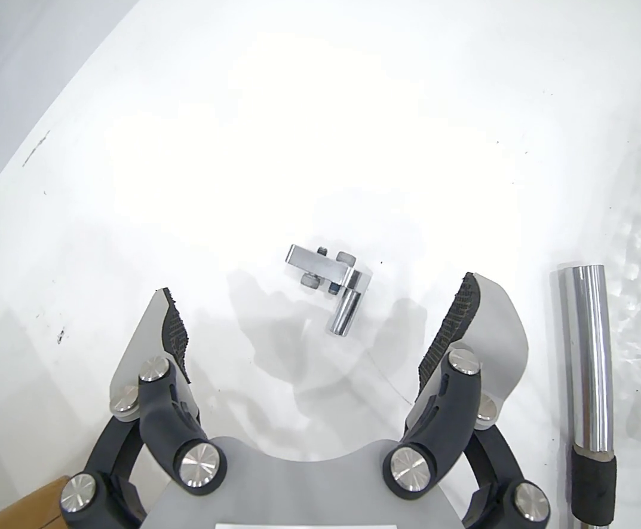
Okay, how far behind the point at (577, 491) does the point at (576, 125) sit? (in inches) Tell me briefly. Around 1.1 inches deeper.
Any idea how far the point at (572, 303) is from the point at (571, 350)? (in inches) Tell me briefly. ~1.0 inches
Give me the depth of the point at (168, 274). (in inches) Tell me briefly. The camera is 7.1 inches from the point at (168, 274).
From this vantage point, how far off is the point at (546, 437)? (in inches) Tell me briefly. 5.4 inches from the camera.
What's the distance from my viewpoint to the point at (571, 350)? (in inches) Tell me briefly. It's about 5.3 inches away.
